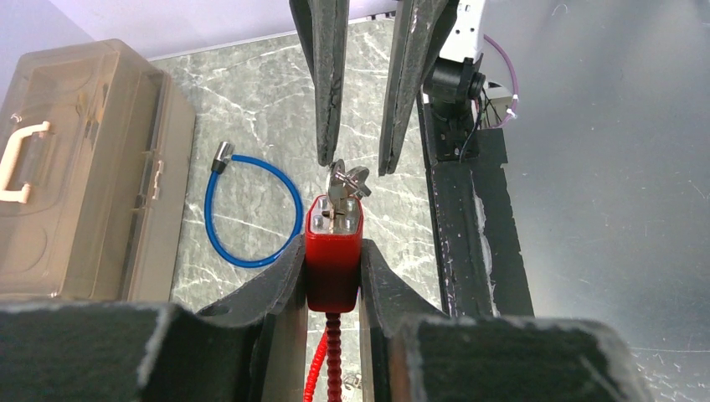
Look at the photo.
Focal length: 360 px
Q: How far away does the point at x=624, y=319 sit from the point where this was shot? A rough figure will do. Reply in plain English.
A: About 19 in.
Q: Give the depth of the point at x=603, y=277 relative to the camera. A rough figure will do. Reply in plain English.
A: 20 in.
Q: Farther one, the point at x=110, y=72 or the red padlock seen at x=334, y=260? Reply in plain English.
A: The point at x=110, y=72, I'd say.
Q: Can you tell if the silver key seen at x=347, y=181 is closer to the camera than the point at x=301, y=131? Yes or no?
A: Yes
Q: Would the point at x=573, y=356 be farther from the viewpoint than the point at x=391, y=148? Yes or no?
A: No
